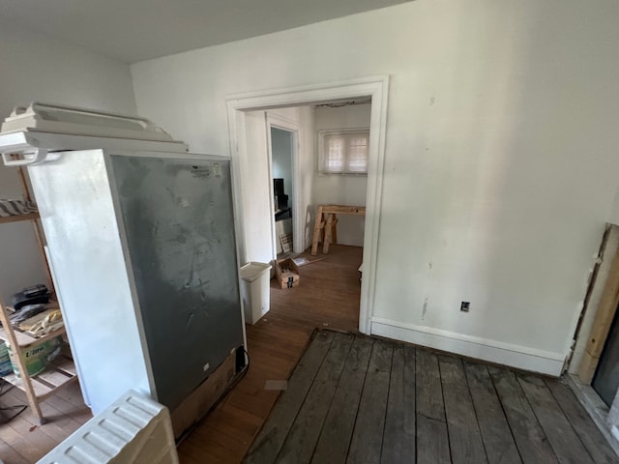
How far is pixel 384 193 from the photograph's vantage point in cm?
187

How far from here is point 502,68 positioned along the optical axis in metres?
1.45

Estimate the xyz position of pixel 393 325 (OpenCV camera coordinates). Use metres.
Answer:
(0.69, 0.77, 2.07)

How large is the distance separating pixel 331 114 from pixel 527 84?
3.05 metres

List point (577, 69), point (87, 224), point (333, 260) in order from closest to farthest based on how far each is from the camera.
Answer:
point (87, 224) → point (577, 69) → point (333, 260)

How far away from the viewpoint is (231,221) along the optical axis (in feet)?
5.09

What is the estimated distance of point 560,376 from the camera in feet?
5.65

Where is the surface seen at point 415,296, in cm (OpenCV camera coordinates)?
(83, 50, 196)

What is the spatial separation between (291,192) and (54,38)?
3011mm

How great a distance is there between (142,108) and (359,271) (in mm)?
3084

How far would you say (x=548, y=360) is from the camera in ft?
5.64

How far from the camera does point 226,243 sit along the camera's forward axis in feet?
4.97

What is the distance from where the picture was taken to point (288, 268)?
11.0 ft

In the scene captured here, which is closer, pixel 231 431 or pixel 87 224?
pixel 87 224

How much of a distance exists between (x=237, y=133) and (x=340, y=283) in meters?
2.02

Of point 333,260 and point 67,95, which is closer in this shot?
point 67,95

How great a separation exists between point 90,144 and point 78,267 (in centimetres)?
54

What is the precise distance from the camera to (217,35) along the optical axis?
1.90 meters

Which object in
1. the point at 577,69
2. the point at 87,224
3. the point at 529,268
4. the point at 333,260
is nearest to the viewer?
the point at 87,224

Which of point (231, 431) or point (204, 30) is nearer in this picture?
point (231, 431)

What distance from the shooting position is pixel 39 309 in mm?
1525

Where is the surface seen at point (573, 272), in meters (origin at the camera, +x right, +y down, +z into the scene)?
(1.65, 0.25, 1.58)

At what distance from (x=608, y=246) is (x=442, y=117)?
1244 millimetres
